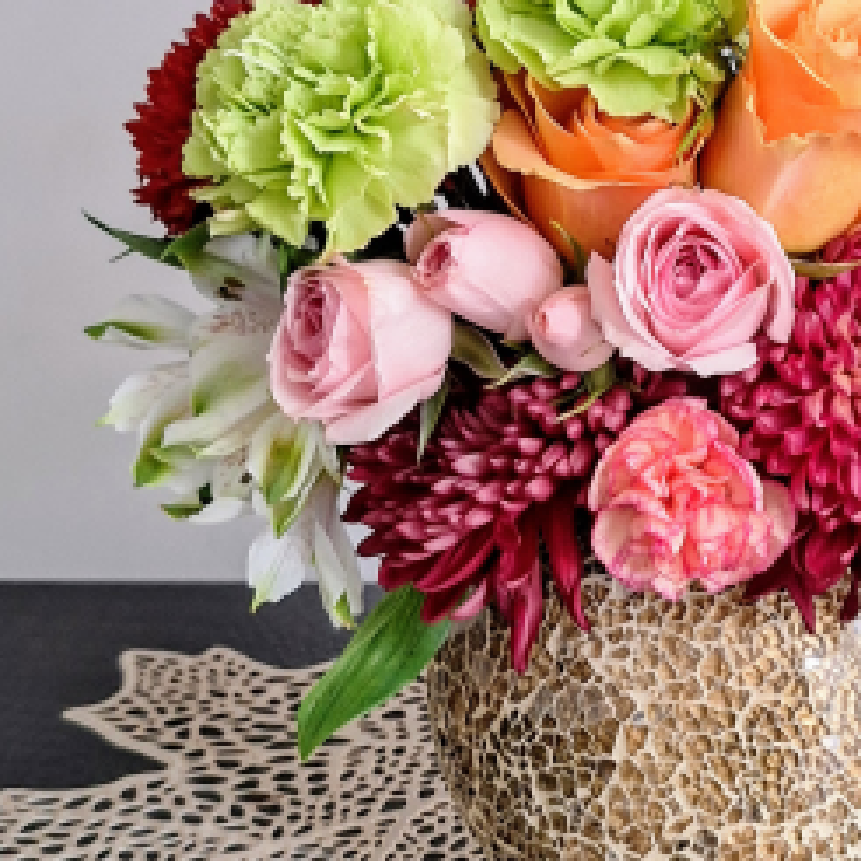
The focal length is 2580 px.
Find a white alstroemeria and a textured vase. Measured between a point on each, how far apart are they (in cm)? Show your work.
White alstroemeria: pixel (229, 418), depth ≈ 64.3 cm
Textured vase: pixel (715, 764), depth ≈ 63.9 cm
Offset in the image plane ≈ 14.9 cm
Depth offset = 64.3 - 63.9 = 0.4 cm
Total distance = √(offset in the image plane² + depth offset²) = √(14.9² + 0.4²) = 14.9 cm
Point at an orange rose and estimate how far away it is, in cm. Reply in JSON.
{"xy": [824, 103], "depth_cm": 59.7}
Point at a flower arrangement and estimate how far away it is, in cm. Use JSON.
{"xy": [691, 162], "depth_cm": 62.3}
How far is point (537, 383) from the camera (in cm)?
61.8
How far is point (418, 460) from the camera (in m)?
0.62
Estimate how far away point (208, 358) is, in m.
0.65
